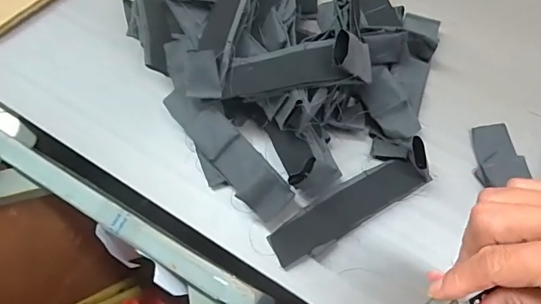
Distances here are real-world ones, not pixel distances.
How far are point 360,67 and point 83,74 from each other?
0.39 meters

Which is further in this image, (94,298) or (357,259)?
(94,298)

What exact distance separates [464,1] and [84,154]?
1.842ft

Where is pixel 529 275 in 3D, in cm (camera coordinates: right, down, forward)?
(11.4, 5.4, 18.1)

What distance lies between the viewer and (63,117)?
60.9 cm

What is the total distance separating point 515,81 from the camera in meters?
0.53

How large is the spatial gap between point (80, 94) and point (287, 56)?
0.31 m

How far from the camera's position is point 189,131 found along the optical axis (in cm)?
53.3

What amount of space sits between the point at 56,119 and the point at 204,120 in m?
0.22

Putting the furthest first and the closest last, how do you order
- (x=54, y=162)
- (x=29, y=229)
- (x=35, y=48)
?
(x=29, y=229) → (x=35, y=48) → (x=54, y=162)

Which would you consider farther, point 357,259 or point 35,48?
point 35,48

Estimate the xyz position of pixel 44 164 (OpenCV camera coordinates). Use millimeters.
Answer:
(-283, 16, 588)

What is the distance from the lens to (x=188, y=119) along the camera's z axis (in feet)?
1.75

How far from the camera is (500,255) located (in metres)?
0.19

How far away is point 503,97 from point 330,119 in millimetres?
225

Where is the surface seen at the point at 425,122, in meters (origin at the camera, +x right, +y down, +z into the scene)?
(0.189, -0.036, 0.518)

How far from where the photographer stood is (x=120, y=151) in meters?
0.57

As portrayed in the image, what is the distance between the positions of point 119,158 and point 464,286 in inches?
18.23

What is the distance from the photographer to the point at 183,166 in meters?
0.54

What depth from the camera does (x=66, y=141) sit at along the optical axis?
59.7 cm

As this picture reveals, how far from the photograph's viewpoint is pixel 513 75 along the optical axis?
536mm

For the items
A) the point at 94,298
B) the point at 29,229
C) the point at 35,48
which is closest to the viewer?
the point at 35,48

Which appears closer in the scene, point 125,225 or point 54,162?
point 125,225
